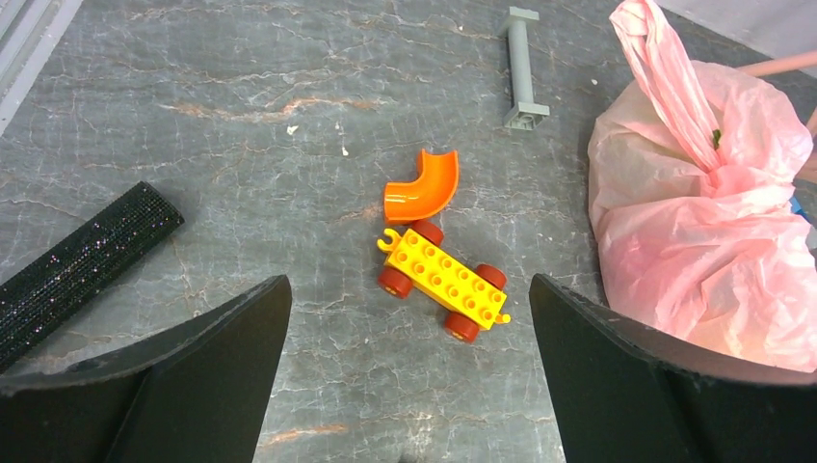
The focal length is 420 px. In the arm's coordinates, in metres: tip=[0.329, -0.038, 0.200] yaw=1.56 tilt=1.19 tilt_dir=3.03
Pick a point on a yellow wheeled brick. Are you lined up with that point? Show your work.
Yellow wheeled brick: at (442, 281)
Where the gripper would land if it went straight down: (350, 326)
Error right in the picture ~ 0.066 m
Error up in the picture ~ 0.034 m
Picture right, in the arm's axes = (cos(yaw), sin(yaw)) = (cos(1.56), sin(1.56)) = (0.011, 1.000)
Picture up, in the arm's axes = (-sin(yaw), cos(yaw)) = (-1.000, 0.011)
Move = error right * picture right + error up * picture up = 0.066 * (0.011, 1.000) + 0.034 * (-1.000, 0.011) = (-0.033, 0.066) m
New position = tip + move = (0.329, -0.038) + (-0.033, 0.066) = (0.296, 0.028) m
Distance to move = sqrt((-0.033)**2 + 0.066**2) = 0.074 m
Lined up (within 0.02 m)? 0.074 >= 0.02, so no
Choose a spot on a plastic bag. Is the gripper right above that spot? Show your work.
Plastic bag: at (708, 227)
Where the gripper would land if it went straight down: (350, 326)
Error right in the picture ~ 0.237 m
Error up in the picture ~ 0.066 m
Picture right, in the arm's axes = (cos(yaw), sin(yaw)) = (cos(1.56), sin(1.56)) = (0.011, 1.000)
Picture up, in the arm's axes = (-sin(yaw), cos(yaw)) = (-1.000, 0.011)
Move = error right * picture right + error up * picture up = 0.237 * (0.011, 1.000) + 0.066 * (-1.000, 0.011) = (-0.063, 0.238) m
New position = tip + move = (0.329, -0.038) + (-0.063, 0.238) = (0.266, 0.200) m
Distance to move = sqrt((-0.063)**2 + 0.238**2) = 0.246 m
Lined up (within 0.02 m)? 0.246 >= 0.02, so no
